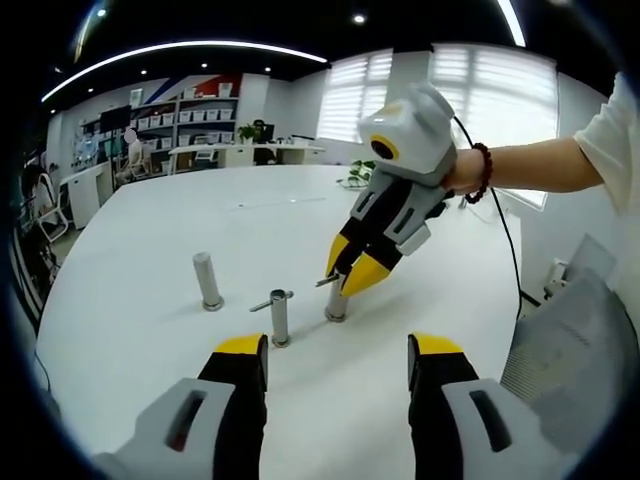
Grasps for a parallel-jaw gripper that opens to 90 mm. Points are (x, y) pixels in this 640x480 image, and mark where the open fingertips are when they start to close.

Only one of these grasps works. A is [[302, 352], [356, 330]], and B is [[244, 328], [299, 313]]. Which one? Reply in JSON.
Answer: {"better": "B", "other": "misses"}

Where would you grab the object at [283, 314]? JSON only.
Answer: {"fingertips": [[258, 314], [293, 330]]}

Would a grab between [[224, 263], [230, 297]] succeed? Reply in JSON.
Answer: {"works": false, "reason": "slips"}

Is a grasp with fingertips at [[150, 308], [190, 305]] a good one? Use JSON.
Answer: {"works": false, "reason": "misses"}

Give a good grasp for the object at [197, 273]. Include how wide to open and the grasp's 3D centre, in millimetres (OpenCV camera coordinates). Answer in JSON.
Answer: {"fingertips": [[189, 286], [224, 277]], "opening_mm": 41, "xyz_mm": [-134, 40, 190]}

